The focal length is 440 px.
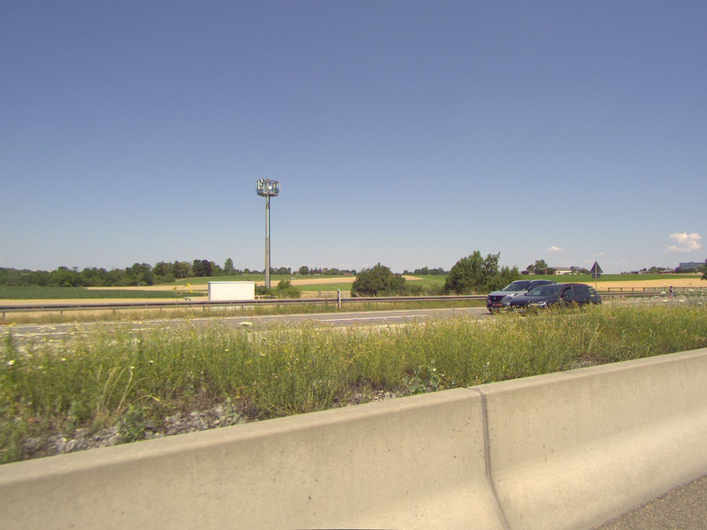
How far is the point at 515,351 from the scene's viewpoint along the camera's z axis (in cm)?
363

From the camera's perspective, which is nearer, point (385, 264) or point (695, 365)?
point (695, 365)

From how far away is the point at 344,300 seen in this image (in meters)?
25.8

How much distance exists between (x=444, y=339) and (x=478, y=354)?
13.3 inches

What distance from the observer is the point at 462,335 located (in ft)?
13.2

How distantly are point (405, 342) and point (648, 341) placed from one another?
3.70 metres

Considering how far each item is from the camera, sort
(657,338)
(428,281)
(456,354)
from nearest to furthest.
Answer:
1. (456,354)
2. (657,338)
3. (428,281)

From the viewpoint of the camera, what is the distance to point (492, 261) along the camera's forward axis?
6023 centimetres

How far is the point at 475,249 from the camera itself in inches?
2476

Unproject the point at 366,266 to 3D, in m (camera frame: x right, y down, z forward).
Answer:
(2.34, 0.28, 77.69)

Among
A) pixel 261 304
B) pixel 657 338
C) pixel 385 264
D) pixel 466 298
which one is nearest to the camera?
pixel 657 338

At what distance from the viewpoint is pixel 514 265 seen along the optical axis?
57275 mm

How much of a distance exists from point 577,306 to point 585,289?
1.15ft

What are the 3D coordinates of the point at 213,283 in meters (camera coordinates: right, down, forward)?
(-7.80, 0.97, 24.04)

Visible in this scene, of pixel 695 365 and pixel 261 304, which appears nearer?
pixel 695 365

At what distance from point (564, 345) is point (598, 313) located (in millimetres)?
2236

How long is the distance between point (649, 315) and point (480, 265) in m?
56.8

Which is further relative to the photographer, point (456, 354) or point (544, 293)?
point (544, 293)

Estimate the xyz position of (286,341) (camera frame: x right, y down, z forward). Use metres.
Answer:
(-0.62, 0.68, 4.00)

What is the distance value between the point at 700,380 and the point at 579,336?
1398mm

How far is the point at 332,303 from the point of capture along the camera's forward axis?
997 inches

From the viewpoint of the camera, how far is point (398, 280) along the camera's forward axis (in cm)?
7336

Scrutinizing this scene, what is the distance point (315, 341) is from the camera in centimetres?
395
